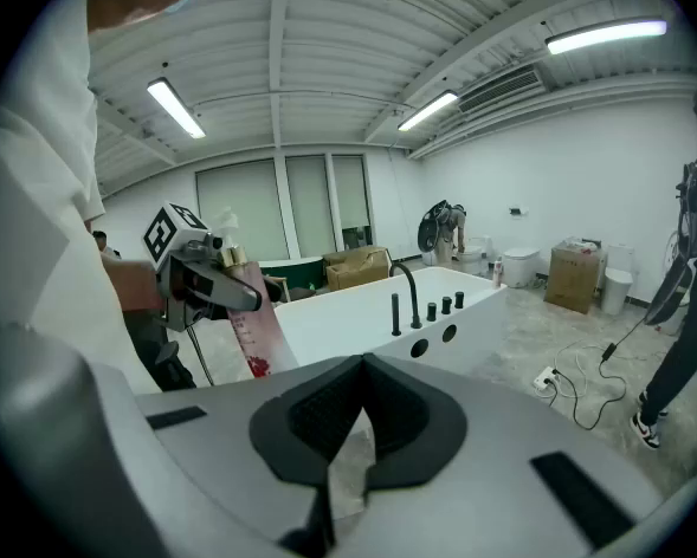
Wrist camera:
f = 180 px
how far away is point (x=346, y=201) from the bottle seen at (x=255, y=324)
About 3.87 meters.
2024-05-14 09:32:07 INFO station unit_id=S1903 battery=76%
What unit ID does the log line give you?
S1903
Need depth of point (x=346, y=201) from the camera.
About 3.66 meters.
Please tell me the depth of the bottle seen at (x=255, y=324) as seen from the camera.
About 0.20 meters.
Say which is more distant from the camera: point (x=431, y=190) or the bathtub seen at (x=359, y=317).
Point (x=431, y=190).
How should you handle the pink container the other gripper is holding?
Grip its body gently, without squeezing hard
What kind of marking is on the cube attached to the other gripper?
It has black-and-white square fiducial marker patterns on its faces.
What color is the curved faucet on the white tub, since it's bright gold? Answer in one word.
Black
